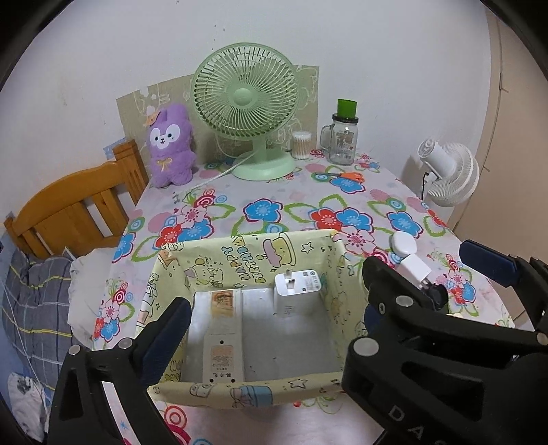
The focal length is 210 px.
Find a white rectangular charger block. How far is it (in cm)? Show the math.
Location: (295, 289)
Endpoints: (274, 293), (318, 292)
Size in the image = sqrt((318 - 274)^2 + (293 - 292)^2) = 44 px
True size ≈ 4.6 cm
Distance from the camera = focal length * true size / size in the image = 210 * 4.6 / 44 = 22.0 cm
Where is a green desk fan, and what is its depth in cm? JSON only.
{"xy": [244, 88], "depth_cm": 30.3}
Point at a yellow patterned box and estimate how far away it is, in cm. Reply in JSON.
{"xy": [189, 268], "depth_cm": 23.3}
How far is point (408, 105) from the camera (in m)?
0.56
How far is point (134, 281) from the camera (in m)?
0.29
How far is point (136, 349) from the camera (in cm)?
6.2
